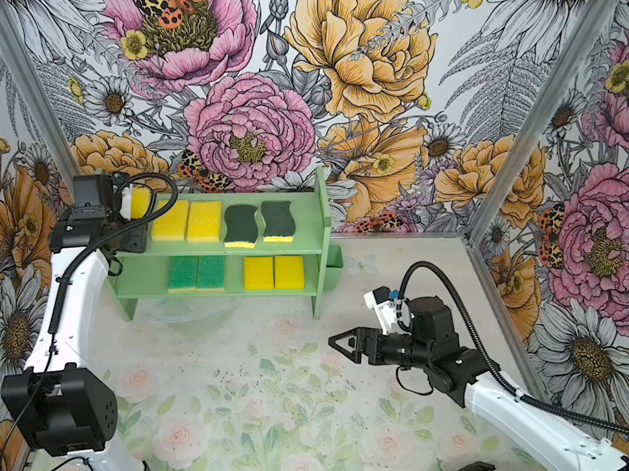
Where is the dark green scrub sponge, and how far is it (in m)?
(279, 228), 0.846 m
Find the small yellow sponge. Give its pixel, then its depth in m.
(258, 270), 0.960 m
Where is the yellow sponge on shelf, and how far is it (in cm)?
(289, 270), 96.2 cm
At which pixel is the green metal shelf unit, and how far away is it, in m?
(206, 246), 0.834 m
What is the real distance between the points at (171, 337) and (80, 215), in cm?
48.3
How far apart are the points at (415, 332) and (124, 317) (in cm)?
71.6
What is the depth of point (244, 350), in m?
0.98
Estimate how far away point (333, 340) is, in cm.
76.0
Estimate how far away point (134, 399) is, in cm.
90.1
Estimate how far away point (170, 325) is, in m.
1.03
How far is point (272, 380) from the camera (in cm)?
93.4
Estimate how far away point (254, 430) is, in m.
0.86
